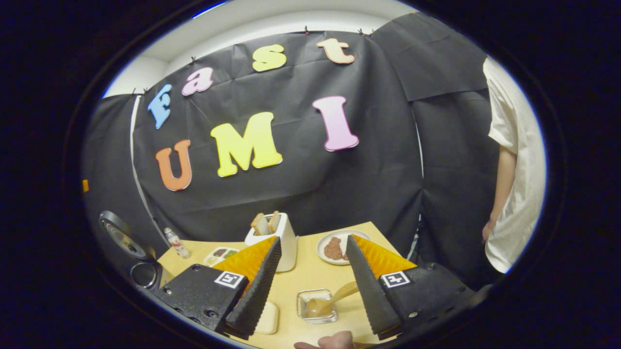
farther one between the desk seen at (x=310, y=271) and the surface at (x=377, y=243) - the surface at (x=377, y=243)
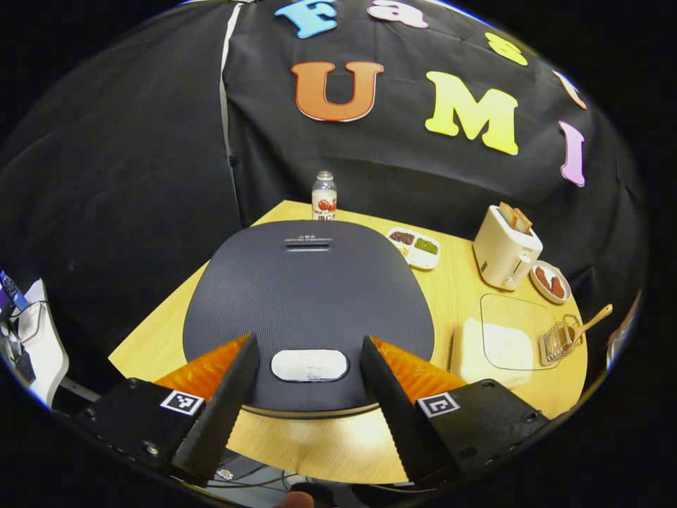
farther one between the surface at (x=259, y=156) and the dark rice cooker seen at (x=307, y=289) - the surface at (x=259, y=156)
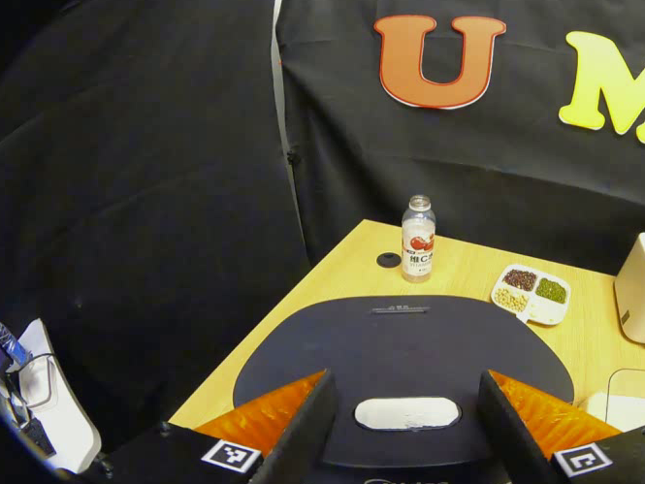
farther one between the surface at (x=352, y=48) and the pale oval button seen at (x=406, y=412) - the surface at (x=352, y=48)
